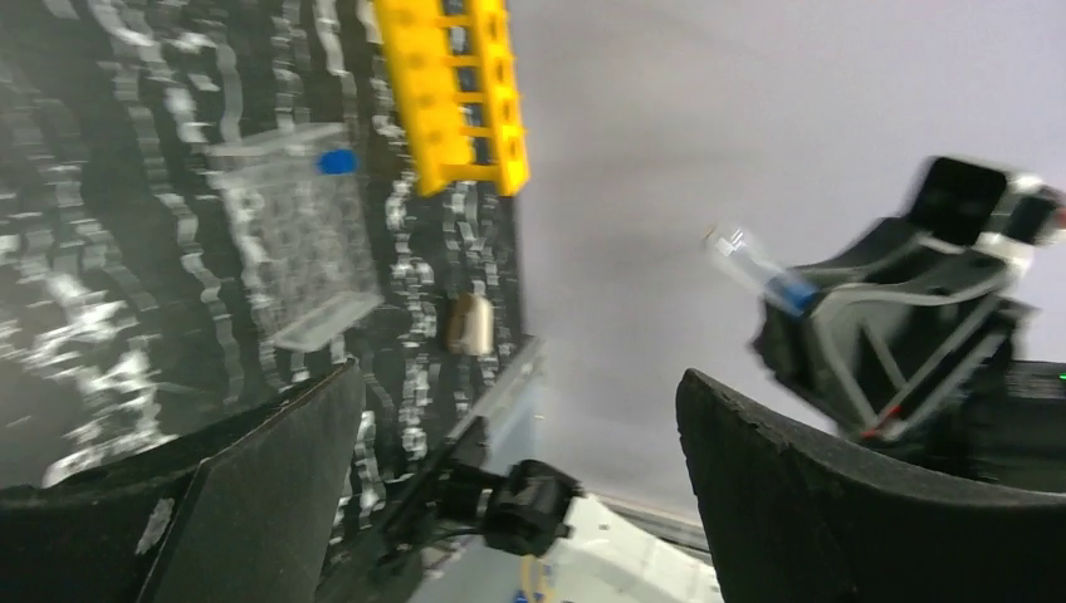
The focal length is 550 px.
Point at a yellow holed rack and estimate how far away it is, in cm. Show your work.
Position in the image: (428, 88)
Opposite edges: (398, 104), (515, 87)
Apparent span = √((515 - 398)² + (104 - 87)²) = 118 px
Real span ≈ 10.0 cm
Distance = focal length × real span / apparent span = 550 × 10.0 / 118 = 46.6 cm
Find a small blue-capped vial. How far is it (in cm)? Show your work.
Position in the image: (338, 162)
Opposite edges: (317, 161), (357, 161)
Apparent span = 357 - 317 = 40 px
Real span ≈ 2.0 cm
Distance = focal length × real span / apparent span = 550 × 2.0 / 40 = 27.5 cm
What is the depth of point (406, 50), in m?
0.436
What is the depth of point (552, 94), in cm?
65.6
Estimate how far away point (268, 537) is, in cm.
9.5
